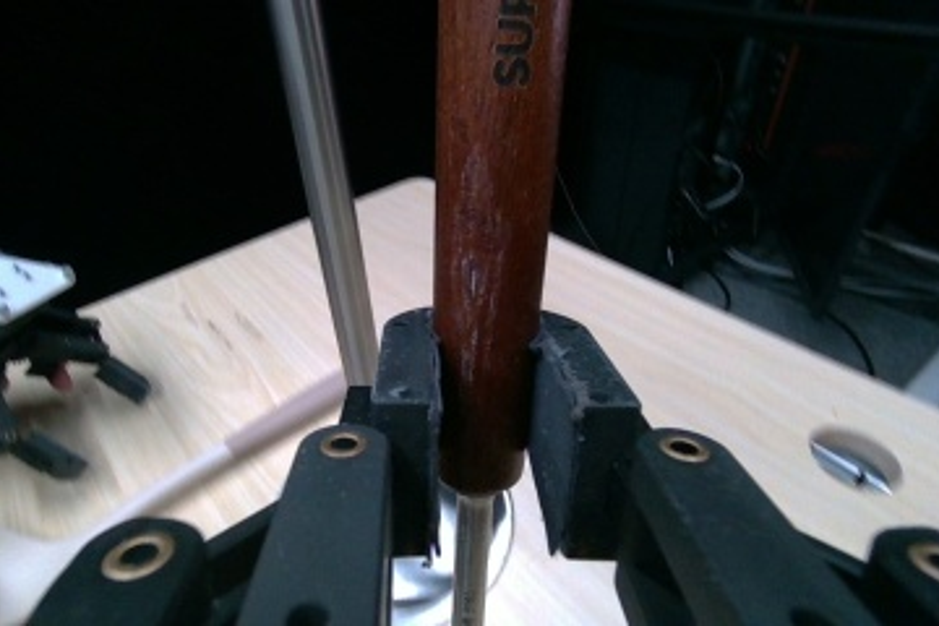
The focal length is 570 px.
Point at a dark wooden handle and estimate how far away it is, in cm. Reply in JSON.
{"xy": [504, 35], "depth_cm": 7.2}
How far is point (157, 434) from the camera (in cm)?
41.1
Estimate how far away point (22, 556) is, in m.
0.338
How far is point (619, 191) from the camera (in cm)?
146.1
